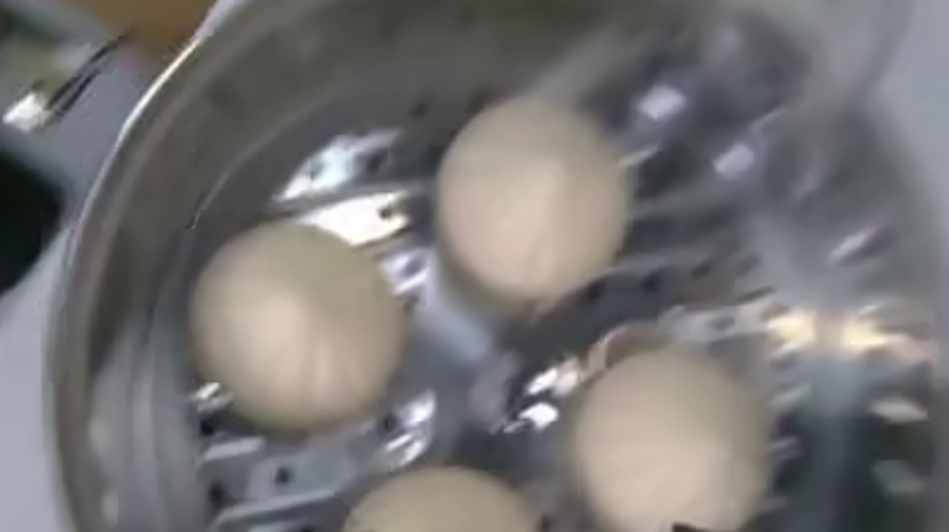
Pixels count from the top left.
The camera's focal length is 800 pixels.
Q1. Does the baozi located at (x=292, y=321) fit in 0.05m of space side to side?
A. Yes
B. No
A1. B

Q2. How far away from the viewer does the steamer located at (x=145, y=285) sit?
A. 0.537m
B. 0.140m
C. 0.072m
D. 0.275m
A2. D

